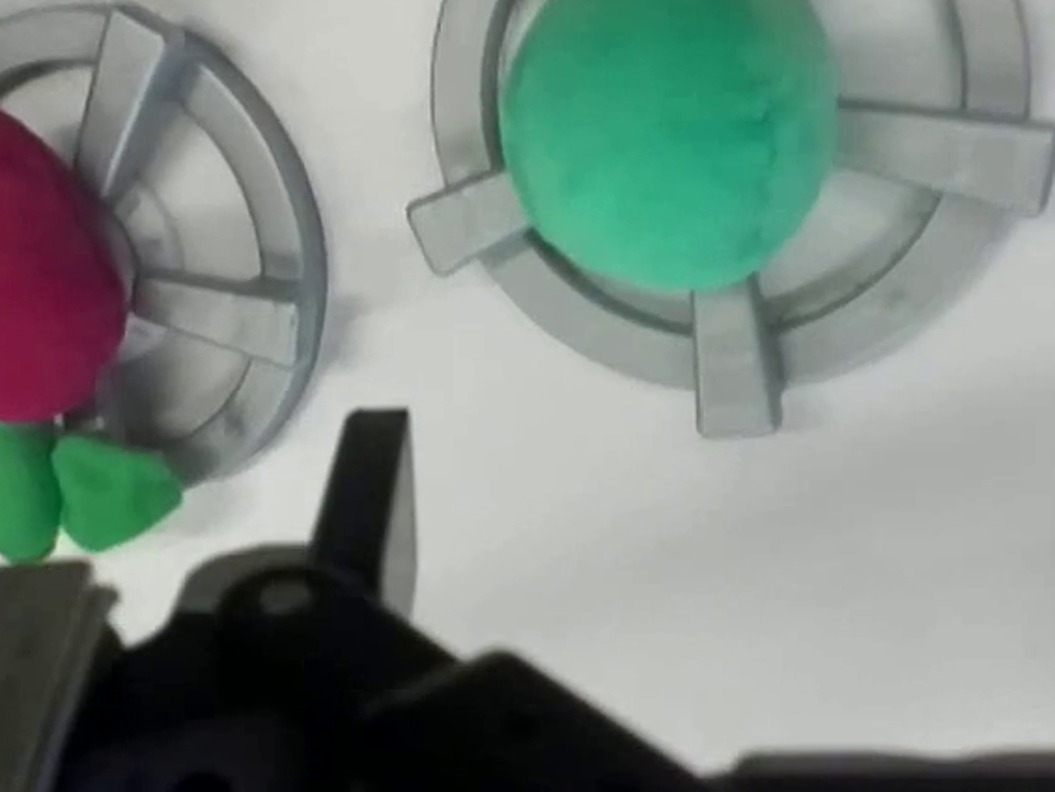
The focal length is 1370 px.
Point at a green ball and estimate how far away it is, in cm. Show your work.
Pixel: (671, 70)
Opposite edges: (525, 38), (821, 186)
Size in pixels = sqrt((821 - 525)^2 + (186 - 38)^2) = 331 px
Real size: about 6.3 cm
Distance from the camera = focal length * real size / size in pixels = 1370 * 6.3 / 331 = 26.1 cm
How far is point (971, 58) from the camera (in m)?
0.295
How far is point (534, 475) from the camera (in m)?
0.361
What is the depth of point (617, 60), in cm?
25.3
